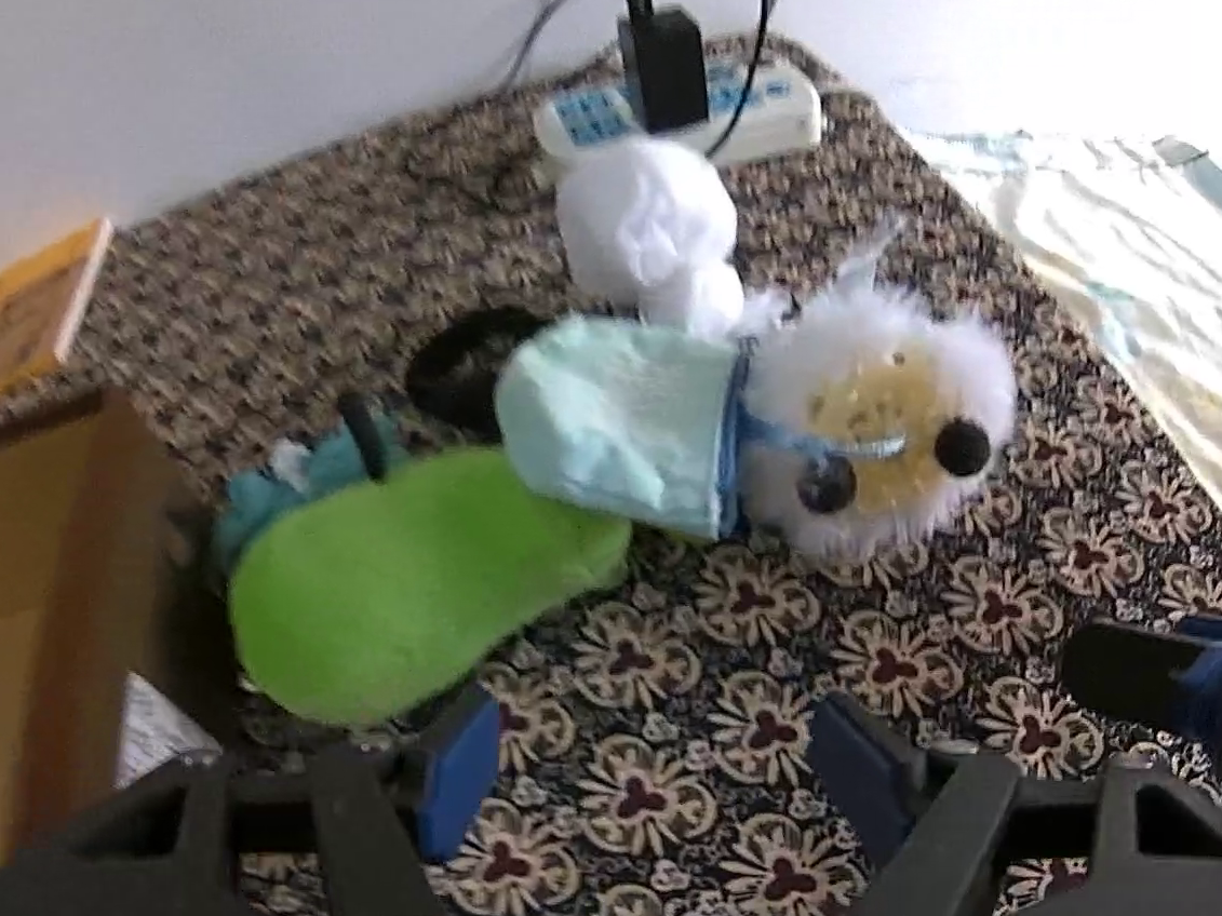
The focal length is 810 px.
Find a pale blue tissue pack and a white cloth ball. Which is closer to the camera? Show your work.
Pale blue tissue pack: pixel (621, 433), depth ≈ 23.5 cm
White cloth ball: pixel (648, 223), depth ≈ 30.9 cm
Depths: 23.5 < 30.9
Answer: pale blue tissue pack
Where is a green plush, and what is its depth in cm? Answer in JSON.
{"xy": [405, 590], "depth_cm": 22.6}
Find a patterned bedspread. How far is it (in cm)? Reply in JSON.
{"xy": [729, 692], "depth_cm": 26.6}
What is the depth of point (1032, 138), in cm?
66.1
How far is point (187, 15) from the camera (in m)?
0.427
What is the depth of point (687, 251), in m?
0.323
